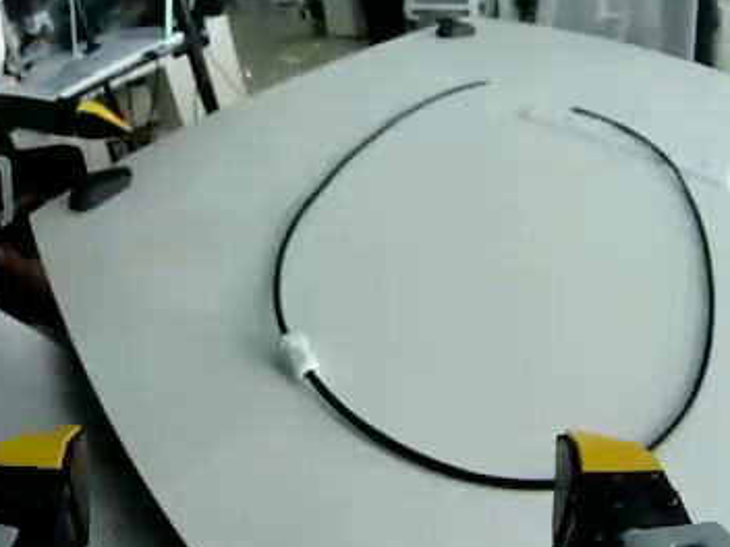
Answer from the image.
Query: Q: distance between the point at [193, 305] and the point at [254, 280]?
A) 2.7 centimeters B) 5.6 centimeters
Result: B)
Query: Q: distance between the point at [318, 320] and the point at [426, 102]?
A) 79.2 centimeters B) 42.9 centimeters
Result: B)
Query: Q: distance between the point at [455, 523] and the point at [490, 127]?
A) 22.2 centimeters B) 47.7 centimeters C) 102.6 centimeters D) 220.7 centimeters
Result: B)
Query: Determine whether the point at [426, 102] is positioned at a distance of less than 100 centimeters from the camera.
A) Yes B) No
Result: A)
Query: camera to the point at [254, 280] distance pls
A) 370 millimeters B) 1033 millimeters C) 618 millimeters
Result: A)
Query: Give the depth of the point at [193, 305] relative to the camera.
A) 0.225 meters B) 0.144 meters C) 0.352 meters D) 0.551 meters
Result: C)
